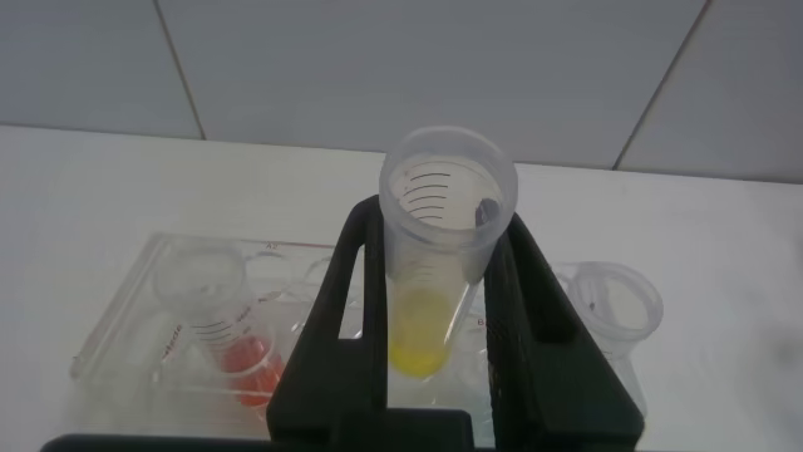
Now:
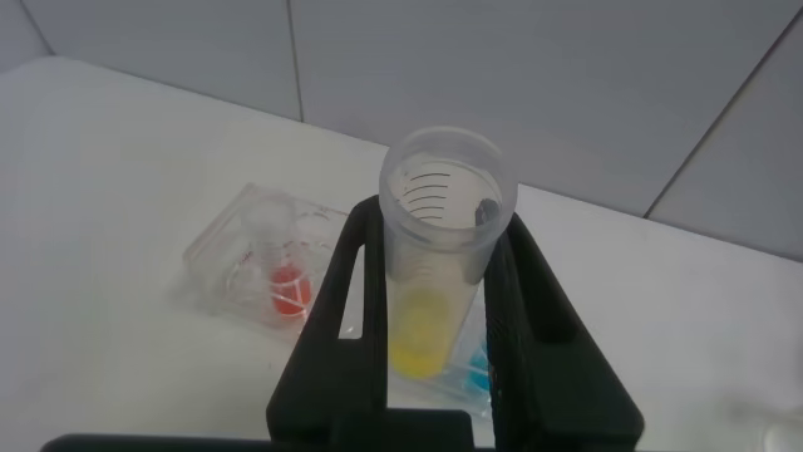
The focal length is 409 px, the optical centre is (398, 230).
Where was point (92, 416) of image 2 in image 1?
out of view
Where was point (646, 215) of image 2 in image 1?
[615, 166]
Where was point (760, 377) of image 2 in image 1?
[787, 308]
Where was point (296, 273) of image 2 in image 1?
[260, 351]
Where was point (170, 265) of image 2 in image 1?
[58, 376]
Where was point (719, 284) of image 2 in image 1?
[708, 221]
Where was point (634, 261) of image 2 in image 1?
[623, 218]
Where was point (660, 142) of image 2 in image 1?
[623, 84]
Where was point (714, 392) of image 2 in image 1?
[756, 338]
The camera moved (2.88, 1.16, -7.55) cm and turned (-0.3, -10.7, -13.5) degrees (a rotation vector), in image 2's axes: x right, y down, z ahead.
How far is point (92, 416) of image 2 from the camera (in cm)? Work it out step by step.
Match in image 1: out of view, so can't triangulate
Depth ≈ 26.8 cm
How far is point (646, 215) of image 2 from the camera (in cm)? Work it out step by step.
Match in image 1: (615, 166)
Lens distortion: small
Corrected for the turn = (615, 166) rotated by (0.3, 10.7, 13.5) degrees = (736, 224)
Parallax in x = 736 - 646 = 90 px
Pixels from centre = 736 - 398 = 338 px
Depth = (focal length · move right - pixels from centre · move ahead) / parallax = (409 · 2.88 - 338 · (-7.55)) / 90 = (1177.92 - (-2551.9)) / 90 = 3729.82 / 90 = 41.4 cm
